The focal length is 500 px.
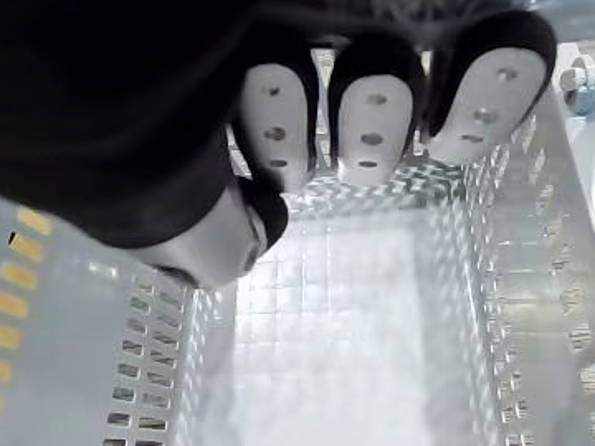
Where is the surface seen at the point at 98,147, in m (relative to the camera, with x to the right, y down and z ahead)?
(-0.026, -0.010, 0.063)

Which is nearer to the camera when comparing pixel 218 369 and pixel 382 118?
pixel 382 118

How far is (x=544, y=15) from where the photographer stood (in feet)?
0.225

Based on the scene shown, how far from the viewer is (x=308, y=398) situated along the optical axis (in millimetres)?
346

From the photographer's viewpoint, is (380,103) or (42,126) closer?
(42,126)

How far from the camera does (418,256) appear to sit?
1.233 ft

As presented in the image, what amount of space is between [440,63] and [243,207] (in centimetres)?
4.4

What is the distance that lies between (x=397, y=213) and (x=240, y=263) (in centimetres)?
30.7

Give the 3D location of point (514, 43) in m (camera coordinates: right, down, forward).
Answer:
(0.030, -0.025, 0.068)

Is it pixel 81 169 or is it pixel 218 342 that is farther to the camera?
pixel 218 342

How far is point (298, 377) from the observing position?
13.92 inches

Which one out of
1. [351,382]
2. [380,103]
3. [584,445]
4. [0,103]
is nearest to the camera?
[0,103]

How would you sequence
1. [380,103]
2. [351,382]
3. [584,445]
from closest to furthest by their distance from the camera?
[380,103] → [584,445] → [351,382]

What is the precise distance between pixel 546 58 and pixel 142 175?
0.059 m

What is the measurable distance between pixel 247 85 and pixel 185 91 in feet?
0.052

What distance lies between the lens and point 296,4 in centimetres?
6.9

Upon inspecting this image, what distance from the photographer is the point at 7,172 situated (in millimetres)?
65

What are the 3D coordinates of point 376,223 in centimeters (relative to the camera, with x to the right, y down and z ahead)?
(6.2, 0.0, 39.8)

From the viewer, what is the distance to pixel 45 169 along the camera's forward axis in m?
0.065

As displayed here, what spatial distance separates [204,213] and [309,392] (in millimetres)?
291

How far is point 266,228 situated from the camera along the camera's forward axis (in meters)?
0.113

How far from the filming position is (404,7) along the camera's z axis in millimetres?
69

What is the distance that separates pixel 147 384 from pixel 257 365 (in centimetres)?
8.0
